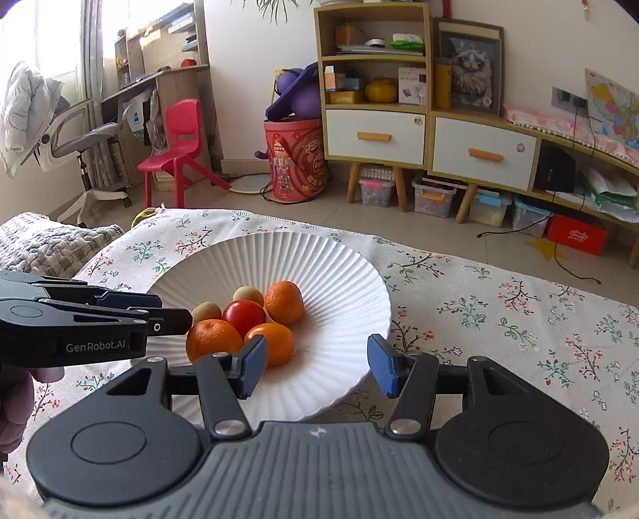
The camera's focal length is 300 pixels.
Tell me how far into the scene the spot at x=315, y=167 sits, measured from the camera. Approximately 1172mm.
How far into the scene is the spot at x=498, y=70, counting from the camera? Approximately 774mm.
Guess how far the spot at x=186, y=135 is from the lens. Approximately 1239mm.
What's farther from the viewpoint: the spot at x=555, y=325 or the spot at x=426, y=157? The spot at x=426, y=157.
